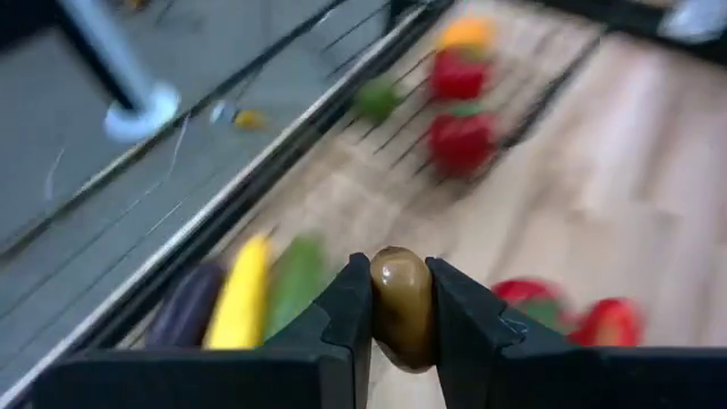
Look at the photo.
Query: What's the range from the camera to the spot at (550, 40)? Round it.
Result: Around 51 cm.
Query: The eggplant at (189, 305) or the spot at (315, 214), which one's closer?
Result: That's the eggplant at (189, 305).
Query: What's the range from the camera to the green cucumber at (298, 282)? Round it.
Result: Estimated at 29 cm.
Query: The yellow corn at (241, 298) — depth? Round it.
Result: That's 28 cm.
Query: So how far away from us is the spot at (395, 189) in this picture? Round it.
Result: The spot at (395, 189) sits about 38 cm away.
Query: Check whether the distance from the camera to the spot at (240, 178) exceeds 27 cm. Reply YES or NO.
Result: YES.
